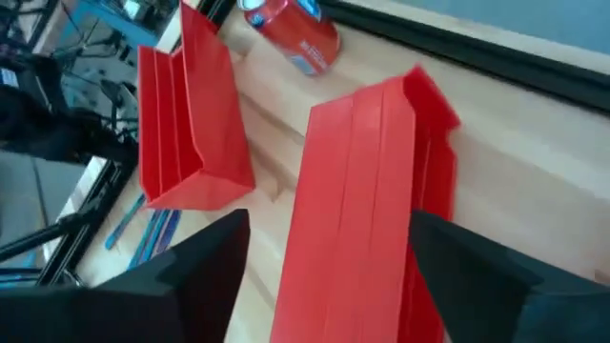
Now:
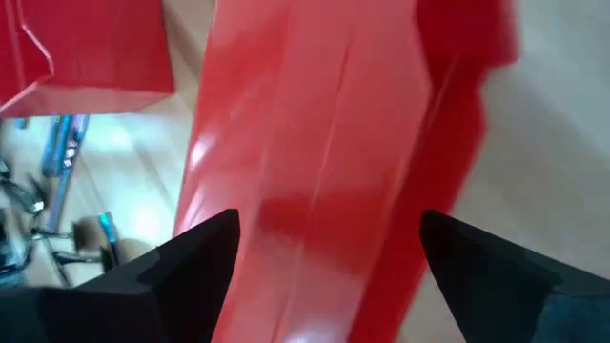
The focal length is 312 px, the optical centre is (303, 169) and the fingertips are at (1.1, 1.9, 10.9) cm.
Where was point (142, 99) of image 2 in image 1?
[237, 194]
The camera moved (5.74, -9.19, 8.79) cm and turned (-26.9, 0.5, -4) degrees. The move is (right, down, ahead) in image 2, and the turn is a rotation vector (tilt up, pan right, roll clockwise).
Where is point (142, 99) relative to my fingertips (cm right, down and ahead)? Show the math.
Match in image 1: (237, 194)
Lens distortion: small
With the camera's turn undone = (237, 194) rotated by (26.9, -0.5, 4) degrees = (232, 35)
Disparity in x = 232 - 142 = 90 px
Pixels from centre = 232 - 303 = -71 px
Depth = (focal length * move right - pixels from centre * move ahead) / disparity = (312 * 5.74 - (-71) * 8.79) / 90 = (1790.88 - (-624.09)) / 90 = 2414.97 / 90 = 26.8 cm
Right of the camera ~ -14.0 cm
Down from the camera ~ -6.1 cm
From the fingertips = (right, down, depth) - fingertips = (-14.0, -6.1, 26.8) - (1.1, 1.9, 10.9) = (-15.1, -8.0, 15.9) cm
Is that point where the fingertips would close? no
